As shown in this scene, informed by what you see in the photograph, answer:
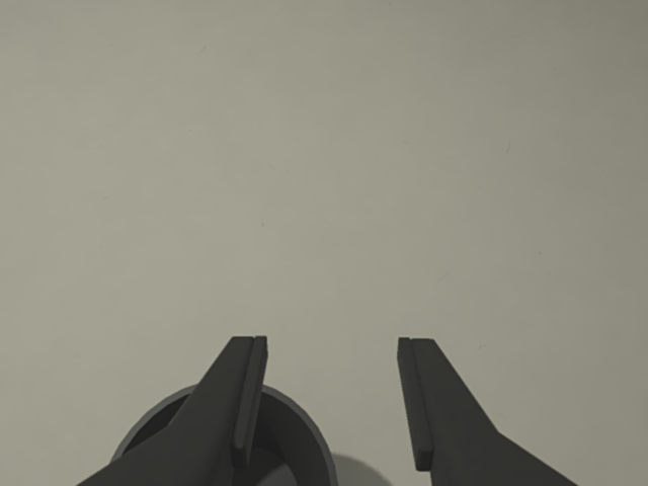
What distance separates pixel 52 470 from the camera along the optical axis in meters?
0.265

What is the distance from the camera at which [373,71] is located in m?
0.433

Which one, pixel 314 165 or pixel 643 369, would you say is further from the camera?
pixel 314 165

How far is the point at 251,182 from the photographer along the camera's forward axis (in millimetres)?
367

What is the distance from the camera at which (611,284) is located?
1.088ft

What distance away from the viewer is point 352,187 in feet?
1.204

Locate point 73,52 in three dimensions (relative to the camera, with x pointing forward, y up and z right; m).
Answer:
(0.435, 0.175, -0.229)

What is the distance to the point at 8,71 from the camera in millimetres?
420

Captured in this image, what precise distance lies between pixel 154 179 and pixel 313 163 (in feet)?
0.405

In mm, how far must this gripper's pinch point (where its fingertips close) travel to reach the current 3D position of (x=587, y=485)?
251

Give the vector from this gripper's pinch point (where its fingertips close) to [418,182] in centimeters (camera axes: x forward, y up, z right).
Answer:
(27.1, 6.9, 7.2)

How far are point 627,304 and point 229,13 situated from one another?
1.401 ft

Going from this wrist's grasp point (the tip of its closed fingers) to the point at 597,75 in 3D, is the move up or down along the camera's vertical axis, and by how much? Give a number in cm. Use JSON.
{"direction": "up", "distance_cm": 17.6}

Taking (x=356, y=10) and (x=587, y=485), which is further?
(x=356, y=10)

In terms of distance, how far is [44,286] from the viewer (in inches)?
12.59

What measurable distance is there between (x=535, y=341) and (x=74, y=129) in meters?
0.384

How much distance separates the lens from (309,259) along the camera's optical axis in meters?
0.335

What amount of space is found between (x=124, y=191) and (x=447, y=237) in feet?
0.799

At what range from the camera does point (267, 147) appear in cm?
38.5

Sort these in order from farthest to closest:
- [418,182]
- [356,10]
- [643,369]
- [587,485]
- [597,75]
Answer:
[356,10] → [597,75] → [418,182] → [643,369] → [587,485]

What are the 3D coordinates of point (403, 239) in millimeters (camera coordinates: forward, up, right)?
(345, 3, 58)

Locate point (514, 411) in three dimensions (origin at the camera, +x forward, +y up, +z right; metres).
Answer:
(0.287, -0.102, 0.115)

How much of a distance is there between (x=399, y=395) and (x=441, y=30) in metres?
0.353

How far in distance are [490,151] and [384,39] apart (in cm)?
15.7

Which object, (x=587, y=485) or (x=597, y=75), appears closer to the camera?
(x=587, y=485)

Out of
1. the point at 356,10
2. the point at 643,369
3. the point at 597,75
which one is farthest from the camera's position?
the point at 356,10
